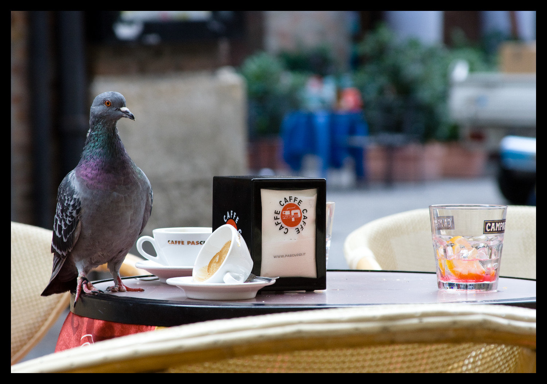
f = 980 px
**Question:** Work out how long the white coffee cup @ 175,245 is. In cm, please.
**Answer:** 9.2 cm.

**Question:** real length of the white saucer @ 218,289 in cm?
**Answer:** Estimated 11.4 cm.

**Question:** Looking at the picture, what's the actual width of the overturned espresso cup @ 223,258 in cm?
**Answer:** Approximately 7.0 cm.

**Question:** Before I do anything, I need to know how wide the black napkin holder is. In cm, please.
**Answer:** 10.7 cm or so.

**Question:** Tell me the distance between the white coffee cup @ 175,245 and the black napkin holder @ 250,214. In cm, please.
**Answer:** ~15.3 cm

